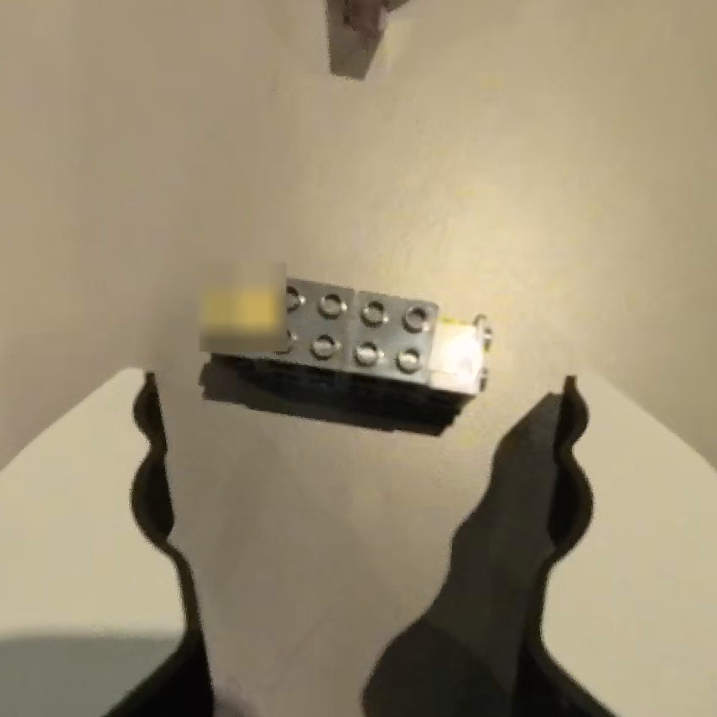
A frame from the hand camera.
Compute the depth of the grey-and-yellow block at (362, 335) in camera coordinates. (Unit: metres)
0.127
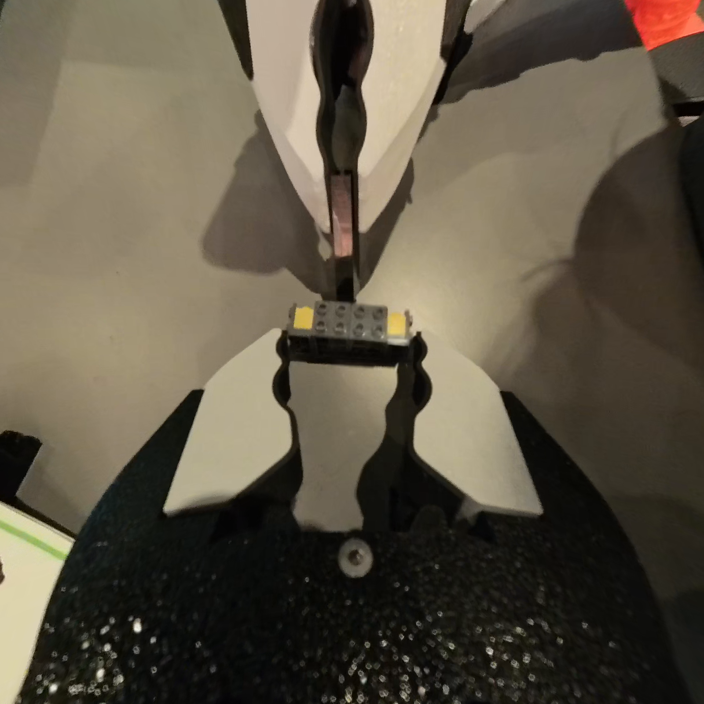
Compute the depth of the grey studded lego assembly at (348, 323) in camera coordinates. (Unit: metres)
0.127
